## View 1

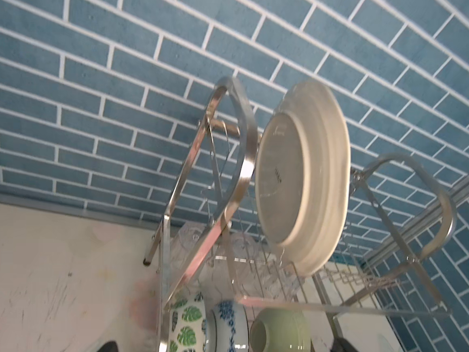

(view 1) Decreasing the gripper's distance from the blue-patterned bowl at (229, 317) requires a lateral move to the right.
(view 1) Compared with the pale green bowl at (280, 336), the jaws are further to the left in the image.
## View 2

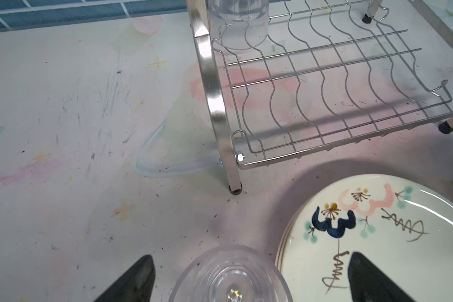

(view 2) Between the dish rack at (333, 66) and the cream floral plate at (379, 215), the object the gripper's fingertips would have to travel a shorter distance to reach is the cream floral plate.
